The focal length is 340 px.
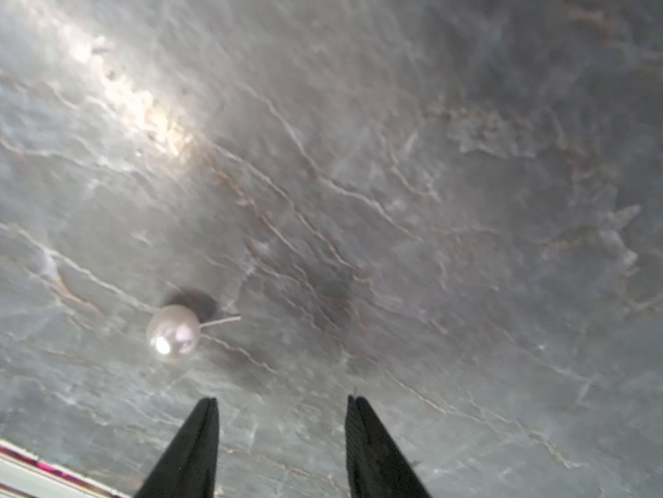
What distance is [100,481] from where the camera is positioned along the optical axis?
0.434 ft

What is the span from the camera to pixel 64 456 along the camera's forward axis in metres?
0.121

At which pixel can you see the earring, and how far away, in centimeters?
(173,333), 8.4 centimeters

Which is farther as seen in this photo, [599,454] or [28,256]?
[599,454]

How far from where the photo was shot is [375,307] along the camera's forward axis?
0.315ft

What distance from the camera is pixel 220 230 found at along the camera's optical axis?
7.7 cm

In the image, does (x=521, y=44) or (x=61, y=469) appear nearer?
(x=521, y=44)

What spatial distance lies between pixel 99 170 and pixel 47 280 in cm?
3.6

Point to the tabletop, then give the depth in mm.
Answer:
(472, 144), 74 mm

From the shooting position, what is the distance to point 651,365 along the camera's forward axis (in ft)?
0.402

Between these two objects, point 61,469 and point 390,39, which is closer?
point 390,39

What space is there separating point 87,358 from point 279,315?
62 millimetres

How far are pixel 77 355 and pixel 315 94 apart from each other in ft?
0.324

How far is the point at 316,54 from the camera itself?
0.199 feet

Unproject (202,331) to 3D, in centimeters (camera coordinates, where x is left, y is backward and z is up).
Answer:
(3.7, -9.4, -2.2)

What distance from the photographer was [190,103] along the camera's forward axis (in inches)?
2.42

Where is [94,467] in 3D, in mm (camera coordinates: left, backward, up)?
(95, -126, -82)

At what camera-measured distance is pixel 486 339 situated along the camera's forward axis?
0.353ft
